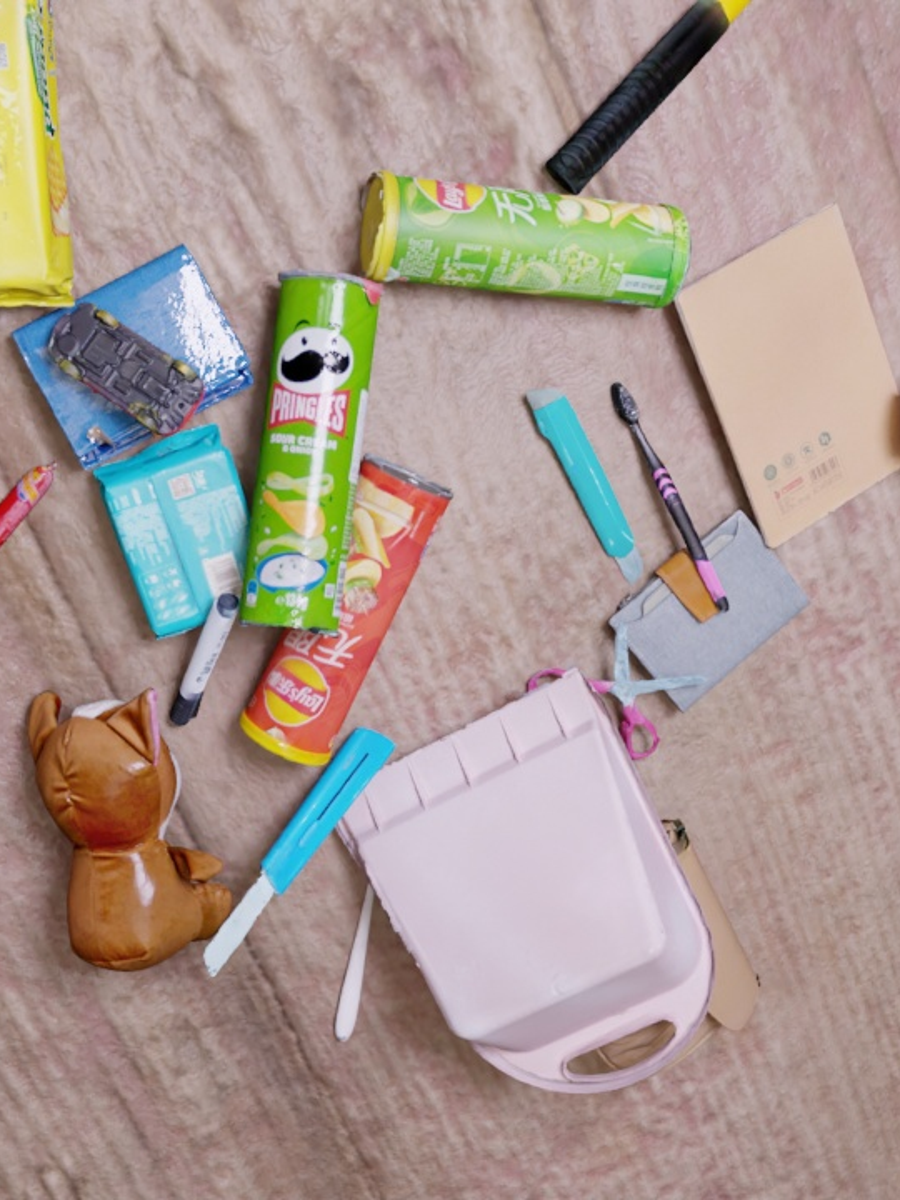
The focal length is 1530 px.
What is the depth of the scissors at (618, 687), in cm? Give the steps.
Edges: (540, 671), (657, 749)
Actual span across the view: about 10.7 cm
Span in the image = sqrt((657 - 540)^2 + (749 - 671)^2) = 141 px
Distance from the camera = focal length * actual span / span in the image = 1530 * 10.7 / 141 = 116.1 cm
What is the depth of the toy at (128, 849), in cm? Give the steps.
Edges: (105, 700), (162, 962)
Actual span across the view: about 18.8 cm
Span in the image = sqrt((162 - 105)^2 + (962 - 700)^2) = 268 px
Distance from the camera = focal length * actual span / span in the image = 1530 * 18.8 / 268 = 107.3 cm
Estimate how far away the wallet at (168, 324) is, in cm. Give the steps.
Edges: (49, 406), (223, 311)
Actual span across the view: about 13.2 cm
Span in the image = sqrt((223 - 49)^2 + (406 - 311)^2) = 198 px
Distance from the camera = focal length * actual span / span in the image = 1530 * 13.2 / 198 = 102.0 cm
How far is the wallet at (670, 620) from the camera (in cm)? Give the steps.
Edges: (634, 690), (787, 569)
Actual span across the view: about 14.7 cm
Span in the image = sqrt((787 - 634)^2 + (690 - 569)^2) = 195 px
Distance from the camera = focal length * actual span / span in the image = 1530 * 14.7 / 195 = 115.3 cm
